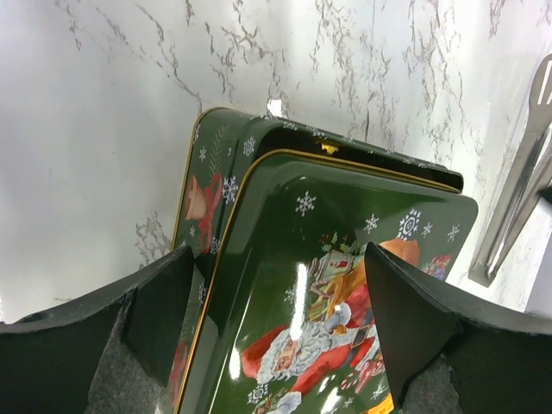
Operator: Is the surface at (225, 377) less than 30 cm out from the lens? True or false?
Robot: True.
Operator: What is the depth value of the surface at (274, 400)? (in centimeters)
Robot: 16.5
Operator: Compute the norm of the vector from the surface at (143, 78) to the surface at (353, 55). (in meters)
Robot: 0.126
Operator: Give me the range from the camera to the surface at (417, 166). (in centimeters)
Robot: 18.2
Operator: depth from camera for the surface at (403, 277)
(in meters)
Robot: 0.100
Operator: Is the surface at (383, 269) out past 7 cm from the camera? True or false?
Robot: True.
